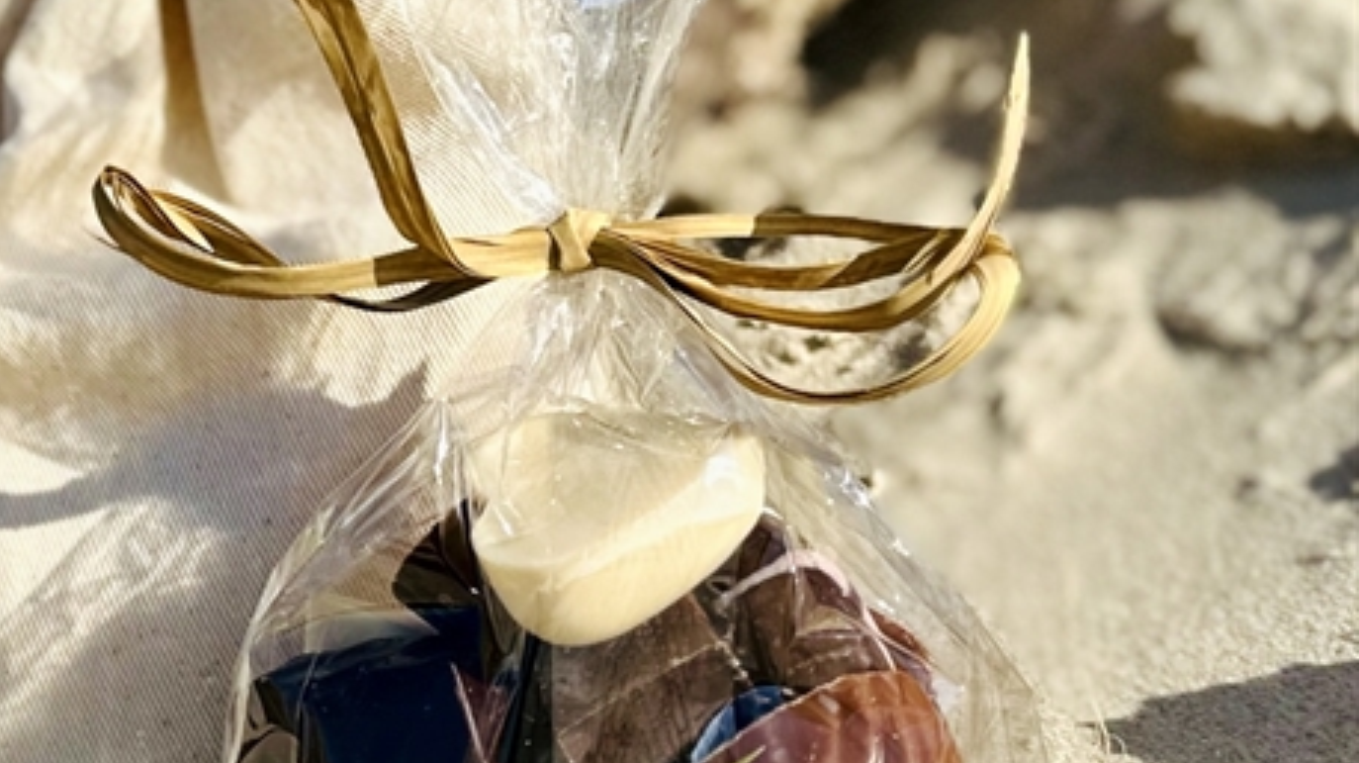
**So how far is the gold ribbon bow at (577, 238) from the clear plastic bag at (609, 485)? Roughly is fine.**
I get 32 mm.

**If you measured the gold ribbon bow with a tape, what would you get along its longest side? Roughly is fine.**
Roughly 106 mm.

**what is distance of the clear plastic bag at (609, 485) to the camera
Roughly is fine.**
The depth is 378 mm.

